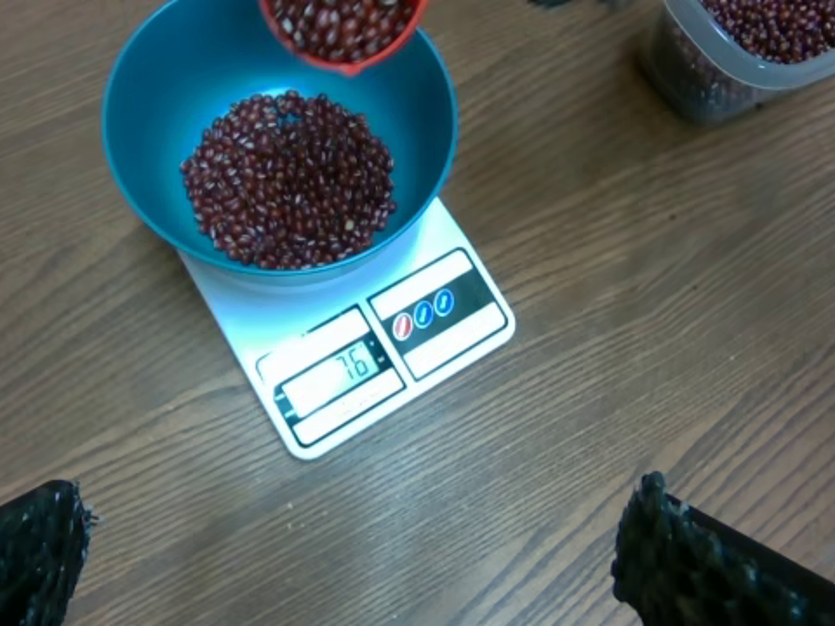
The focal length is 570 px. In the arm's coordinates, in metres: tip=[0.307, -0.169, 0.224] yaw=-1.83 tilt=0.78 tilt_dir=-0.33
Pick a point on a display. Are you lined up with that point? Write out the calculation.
Display: pixel (350, 366)
Going straight down, the gripper lands at: (332, 504)
Error right in the image ~ 0.008 m
Error up in the image ~ 0.075 m
Image right, in the arm's axes = (cos(yaw), sin(yaw)) = (cos(-1.83), sin(-1.83)) = (-0.256, -0.967)
Image up, in the arm's axes = (-sin(yaw), cos(yaw)) = (0.967, -0.256)
Move = error right * image right + error up * image up = 0.008 * (-0.256, -0.967) + 0.075 * (0.967, -0.256) = (0.070, -0.027) m
Target = tip + move = (0.307, -0.169) + (0.070, -0.027) = (0.377, -0.196) m
Length of the move = sqrt(0.070**2 + (-0.027)**2) = 0.075 m
Lined up (within 0.02 m)? 0.075 >= 0.02, so no
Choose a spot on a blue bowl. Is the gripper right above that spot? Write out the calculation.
Blue bowl: pixel (204, 59)
Going straight down, the gripper lands at: (332, 504)
Error right in the image ~ -0.078 m
Error up in the image ~ 0.234 m
Image right, in the arm's axes = (cos(yaw), sin(yaw)) = (cos(-1.83), sin(-1.83)) = (-0.256, -0.967)
Image up, in the arm's axes = (-sin(yaw), cos(yaw)) = (0.967, -0.256)
Move = error right * image right + error up * image up = -0.078 * (-0.256, -0.967) + 0.234 * (0.967, -0.256) = (0.246, 0.016) m
Target = tip + move = (0.307, -0.169) + (0.246, 0.016) = (0.553, -0.153) m
Length of the move = sqrt(0.246**2 + 0.016**2) = 0.247 m
Lined up (within 0.02 m)? 0.247 >= 0.02, so no
